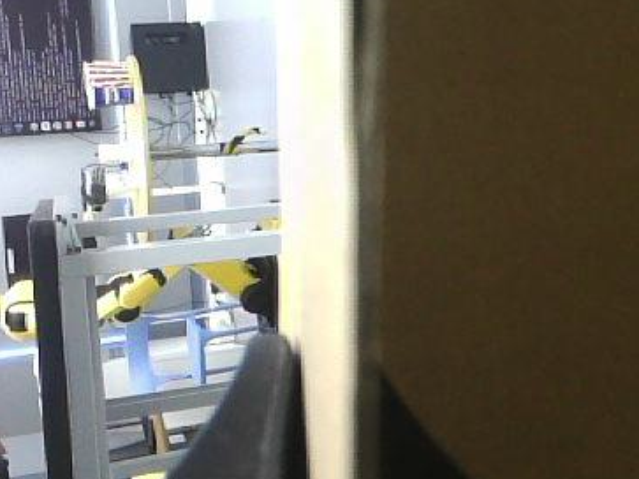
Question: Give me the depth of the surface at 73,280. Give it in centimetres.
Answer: That's 197.7 centimetres.

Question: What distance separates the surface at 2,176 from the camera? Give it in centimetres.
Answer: The depth is 639.3 centimetres.

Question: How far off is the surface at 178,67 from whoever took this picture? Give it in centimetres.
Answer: Roughly 624.0 centimetres from the viewpoint.

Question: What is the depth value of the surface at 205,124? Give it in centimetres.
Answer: Its depth is about 627.1 centimetres.

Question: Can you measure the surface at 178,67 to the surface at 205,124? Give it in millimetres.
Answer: About 455 millimetres.

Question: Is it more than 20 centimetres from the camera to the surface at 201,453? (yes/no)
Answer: no

